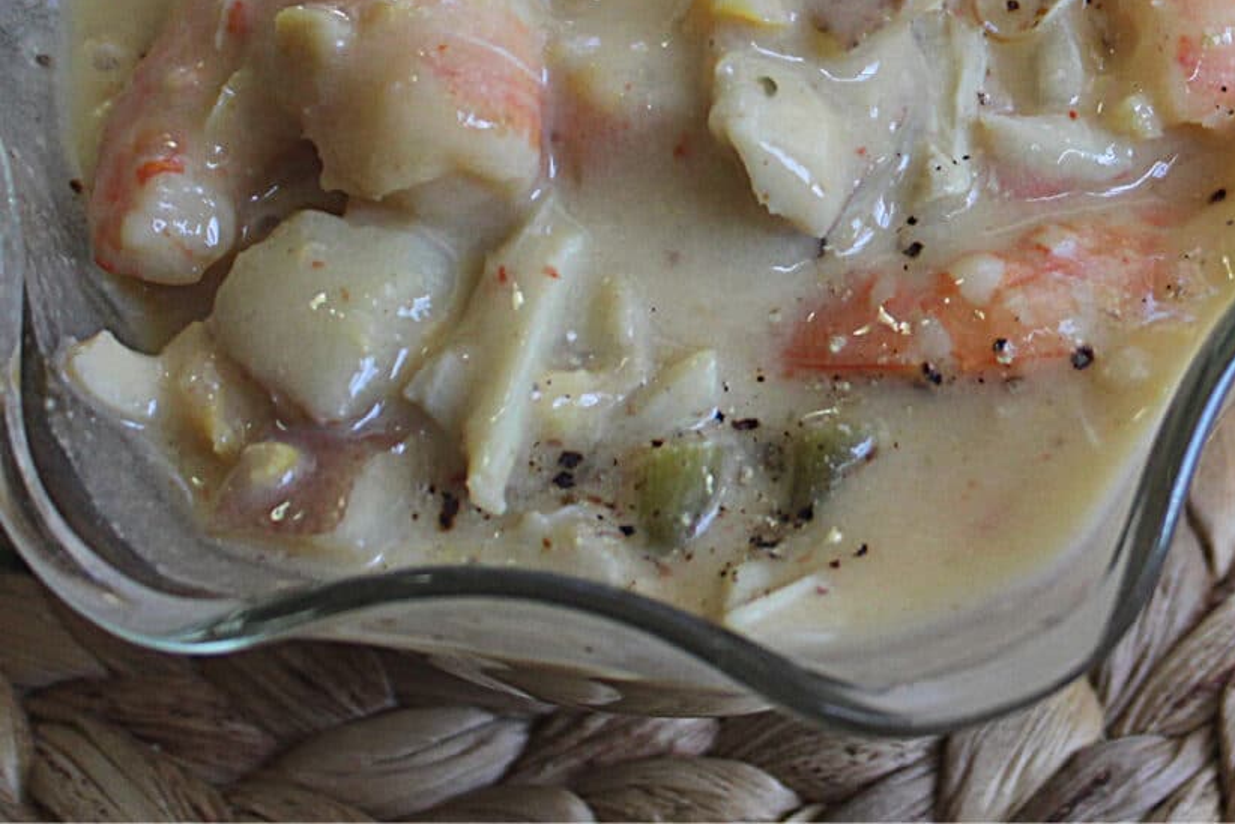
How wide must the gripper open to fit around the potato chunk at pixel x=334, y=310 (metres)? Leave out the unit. 0.019
